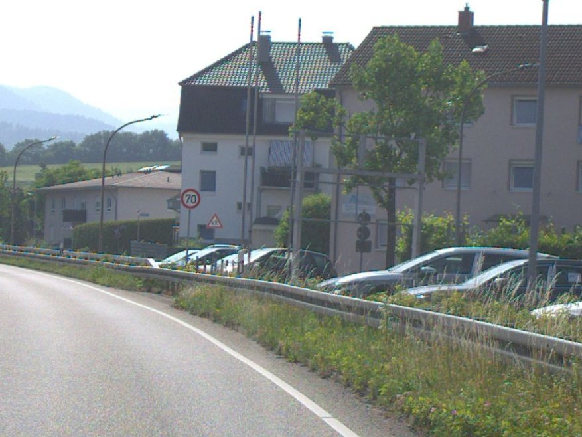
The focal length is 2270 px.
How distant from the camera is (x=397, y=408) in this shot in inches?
802

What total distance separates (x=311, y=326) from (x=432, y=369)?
11493mm

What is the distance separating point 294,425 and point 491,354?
1.96m

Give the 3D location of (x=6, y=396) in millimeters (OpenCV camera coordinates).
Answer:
(-2698, 1677, 21418)

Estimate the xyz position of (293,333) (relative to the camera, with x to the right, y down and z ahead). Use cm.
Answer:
(3, 157, 3142)

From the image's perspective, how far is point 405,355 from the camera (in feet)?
73.0

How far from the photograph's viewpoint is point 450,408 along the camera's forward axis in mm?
17515

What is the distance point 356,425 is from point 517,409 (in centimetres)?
385

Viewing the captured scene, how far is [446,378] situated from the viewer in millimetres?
19047

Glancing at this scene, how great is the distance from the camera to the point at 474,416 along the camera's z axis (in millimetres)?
15595

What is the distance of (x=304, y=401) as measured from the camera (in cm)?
2124

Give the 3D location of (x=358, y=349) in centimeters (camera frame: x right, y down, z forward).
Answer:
(75, 144, 2533)

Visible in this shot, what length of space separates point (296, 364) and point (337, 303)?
13.2 feet

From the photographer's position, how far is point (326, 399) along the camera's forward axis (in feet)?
70.7

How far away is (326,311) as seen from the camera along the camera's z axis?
3282 cm

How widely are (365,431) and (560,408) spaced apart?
4.15 m

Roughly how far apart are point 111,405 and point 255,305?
1857 centimetres

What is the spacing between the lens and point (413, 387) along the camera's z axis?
2018 cm
